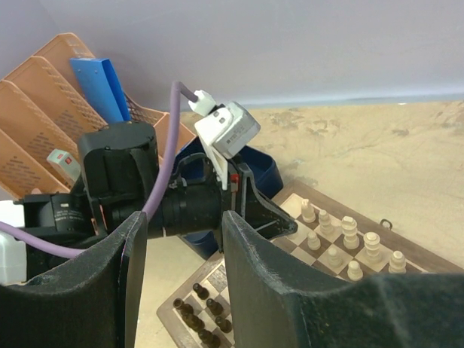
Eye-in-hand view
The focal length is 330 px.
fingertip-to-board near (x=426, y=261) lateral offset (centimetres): right by 26.4
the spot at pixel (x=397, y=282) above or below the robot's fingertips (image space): below
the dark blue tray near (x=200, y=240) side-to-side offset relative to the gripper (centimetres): right by 2.0
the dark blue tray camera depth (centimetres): 47.2
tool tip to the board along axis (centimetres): 7.3
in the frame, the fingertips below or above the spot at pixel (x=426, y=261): above
